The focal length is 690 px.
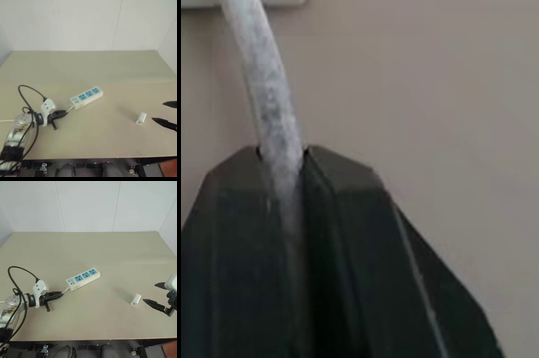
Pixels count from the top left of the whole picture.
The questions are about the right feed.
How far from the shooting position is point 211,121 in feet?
0.381

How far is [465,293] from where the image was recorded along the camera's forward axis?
72 millimetres

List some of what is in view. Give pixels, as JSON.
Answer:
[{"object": "cord", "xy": [257, 66]}]

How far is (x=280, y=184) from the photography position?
3.48 inches

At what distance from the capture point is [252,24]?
9.8cm

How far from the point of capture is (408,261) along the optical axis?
0.072 metres

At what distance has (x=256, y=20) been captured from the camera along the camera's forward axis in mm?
99

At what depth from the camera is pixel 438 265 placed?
0.242 ft
